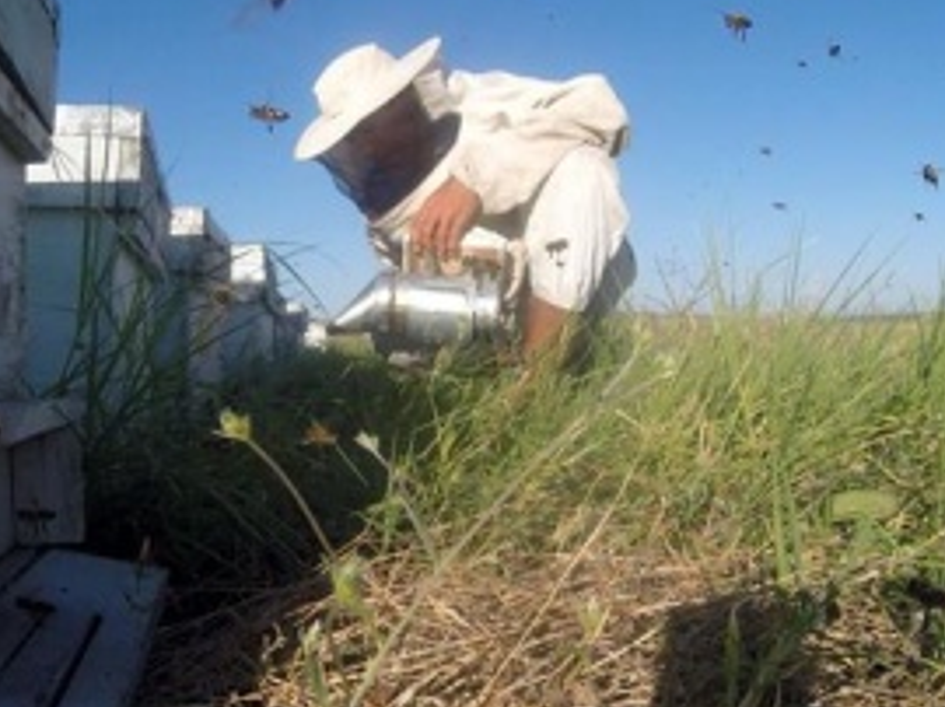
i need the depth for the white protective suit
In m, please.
Roughly 1.99m from the viewpoint.

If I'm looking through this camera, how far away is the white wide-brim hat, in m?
I'd say 1.95m.

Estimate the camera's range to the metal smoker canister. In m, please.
Looks like 1.67m.

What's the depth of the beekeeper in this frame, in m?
Close to 2.02m.

